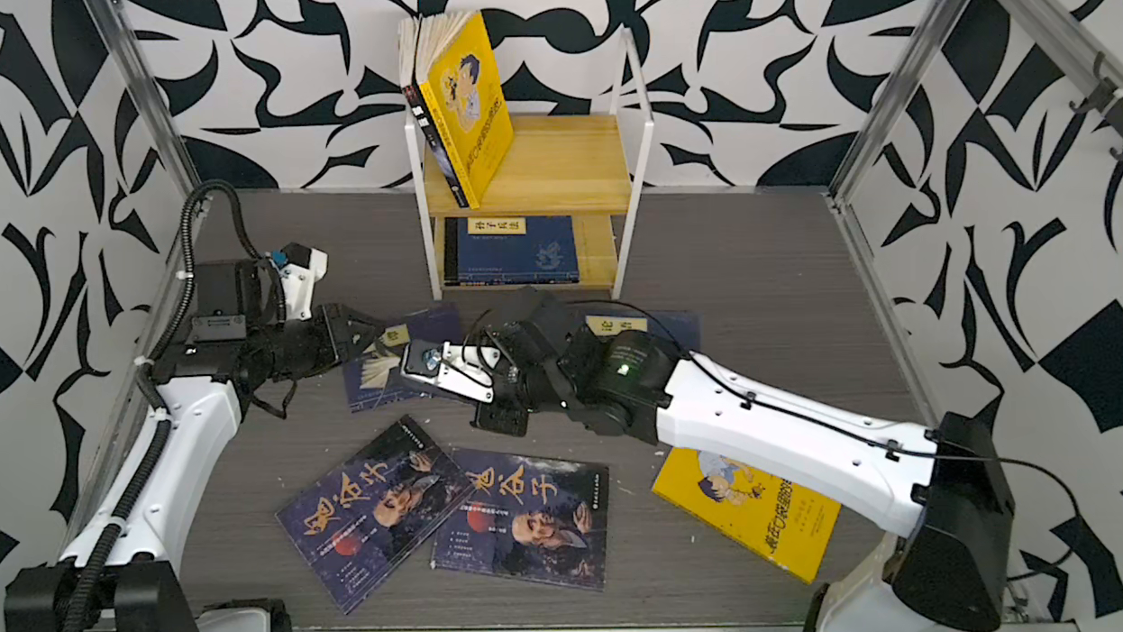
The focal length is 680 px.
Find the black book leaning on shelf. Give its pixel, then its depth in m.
(415, 93), 0.785 m
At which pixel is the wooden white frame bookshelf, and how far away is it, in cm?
(560, 206), 94.2 cm
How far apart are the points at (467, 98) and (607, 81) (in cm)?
34.4
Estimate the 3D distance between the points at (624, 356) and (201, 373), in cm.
35.5
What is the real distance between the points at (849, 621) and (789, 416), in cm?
25.0
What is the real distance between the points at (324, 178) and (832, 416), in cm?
99.6
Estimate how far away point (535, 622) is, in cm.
79.4
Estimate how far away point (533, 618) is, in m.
0.800
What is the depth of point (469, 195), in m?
0.910
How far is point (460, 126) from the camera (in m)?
0.872
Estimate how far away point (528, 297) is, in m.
0.577
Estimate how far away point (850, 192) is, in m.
1.265
